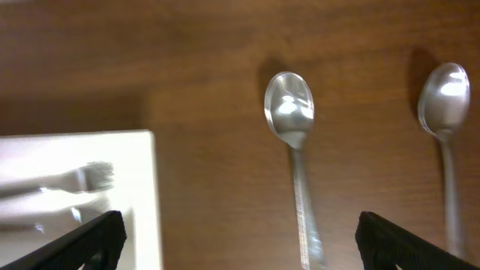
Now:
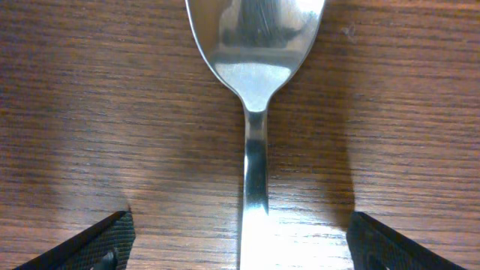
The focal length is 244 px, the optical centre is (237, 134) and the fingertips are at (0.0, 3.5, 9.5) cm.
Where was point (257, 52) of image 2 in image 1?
[293, 128]
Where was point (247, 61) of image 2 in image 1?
[289, 131]
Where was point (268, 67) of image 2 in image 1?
[298, 132]
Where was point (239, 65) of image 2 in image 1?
[286, 133]
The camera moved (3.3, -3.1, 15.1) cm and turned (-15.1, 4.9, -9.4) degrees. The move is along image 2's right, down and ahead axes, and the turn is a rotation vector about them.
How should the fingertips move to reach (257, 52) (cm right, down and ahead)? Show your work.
Same point in image 1: (293, 128)
Lens distortion: small
With the camera's turn undone = (293, 128) rotated by (15.1, -4.9, 9.4) degrees = (279, 71)
Disparity in x = 279 − 257 = 22 px
Pixels from centre = 279 − 237 = 42 px
Depth = (focal length × move right − pixels from centre × move ahead) ÷ disparity = (244 × 3.3 − 42 × 15.1) ÷ 22 = (805.2 − 634.2) ÷ 22 = 171 ÷ 22 = 7.8 cm
Right of the camera = (x − centre x) × depth ÷ focal length = (257 − 237) × 7.8 ÷ 244 = 0.6 cm
Down from the camera = (y − centre y) × depth ÷ focal length = (52 − 134) × 7.8 ÷ 244 = -2.6 cm
From the fingertips = (right, down, depth) − fingertips = (0.6, -2.6, 7.8) − (0.0, 3.5, 9.5) = (0.6, -6.1, -1.7) cm
If I closed now, would that point be between the fingertips? no
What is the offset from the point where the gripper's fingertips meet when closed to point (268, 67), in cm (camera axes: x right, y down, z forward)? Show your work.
Same point in image 1: (298, 132)
Lens distortion: small, but there's too little parallax to triangulate reliably
Depth ≈ 8.1 cm
Right of the camera = (x − centre x) × depth ÷ focal length = (268 − 237) × 8.1 ÷ 244 = 1.0 cm
Down from the camera = (y − centre y) × depth ÷ focal length = (67 − 134) × 8.1 ÷ 244 = -2.2 cm
From the fingertips = (right, down, depth) − fingertips = (1.0, -2.2, 8.1) − (0.0, 3.5, 9.5) = (1.0, -5.7, -1.4) cm
If I closed now, would that point be between the fingertips? no
